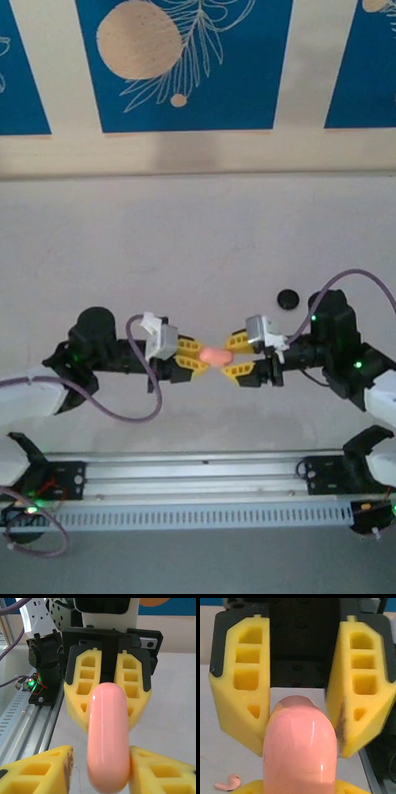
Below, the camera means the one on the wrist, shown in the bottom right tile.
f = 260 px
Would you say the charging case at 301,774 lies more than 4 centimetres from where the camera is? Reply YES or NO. YES
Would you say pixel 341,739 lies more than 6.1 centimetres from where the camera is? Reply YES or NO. YES
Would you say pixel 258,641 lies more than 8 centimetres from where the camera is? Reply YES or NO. YES
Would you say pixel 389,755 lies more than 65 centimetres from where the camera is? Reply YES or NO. NO
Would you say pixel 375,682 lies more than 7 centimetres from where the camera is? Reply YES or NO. YES
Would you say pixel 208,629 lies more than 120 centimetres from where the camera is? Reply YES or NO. NO
